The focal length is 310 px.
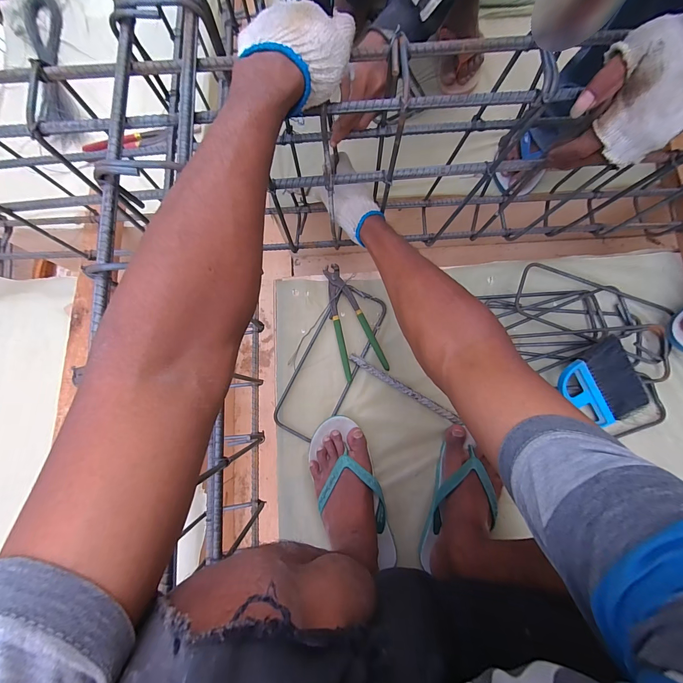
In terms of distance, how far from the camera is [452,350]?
1.018 ft

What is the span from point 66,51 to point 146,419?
103.4cm

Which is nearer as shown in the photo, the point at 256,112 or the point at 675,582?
the point at 675,582

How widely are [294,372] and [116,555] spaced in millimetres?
463

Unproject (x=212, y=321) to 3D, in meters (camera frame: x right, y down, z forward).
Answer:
(-0.084, -0.013, 0.203)

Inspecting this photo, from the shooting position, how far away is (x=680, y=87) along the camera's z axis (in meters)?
0.271

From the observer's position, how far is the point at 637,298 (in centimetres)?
57.6

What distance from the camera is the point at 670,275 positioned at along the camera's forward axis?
57.7 centimetres

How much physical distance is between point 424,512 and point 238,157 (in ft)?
1.943

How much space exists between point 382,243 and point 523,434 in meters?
0.295

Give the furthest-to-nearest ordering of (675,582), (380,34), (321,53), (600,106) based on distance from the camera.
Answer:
(380,34)
(600,106)
(321,53)
(675,582)

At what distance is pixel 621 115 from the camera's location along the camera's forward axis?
0.955 ft

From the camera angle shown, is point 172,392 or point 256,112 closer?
point 172,392

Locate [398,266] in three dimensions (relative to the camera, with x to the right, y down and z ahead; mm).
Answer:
(72, -95, 393)

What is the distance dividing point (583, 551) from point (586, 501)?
0.027 m

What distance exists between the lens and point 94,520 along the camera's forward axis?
5.00 inches

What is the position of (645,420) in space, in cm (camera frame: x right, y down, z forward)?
(54.2, 14.0, 55.4)

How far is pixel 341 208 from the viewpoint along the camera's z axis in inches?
18.44

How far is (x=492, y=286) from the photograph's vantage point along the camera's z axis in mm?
596

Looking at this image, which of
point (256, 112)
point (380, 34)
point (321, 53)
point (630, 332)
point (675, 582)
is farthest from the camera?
point (630, 332)

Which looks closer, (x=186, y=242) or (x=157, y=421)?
(x=157, y=421)

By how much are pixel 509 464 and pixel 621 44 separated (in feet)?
1.227

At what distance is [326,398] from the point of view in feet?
1.919
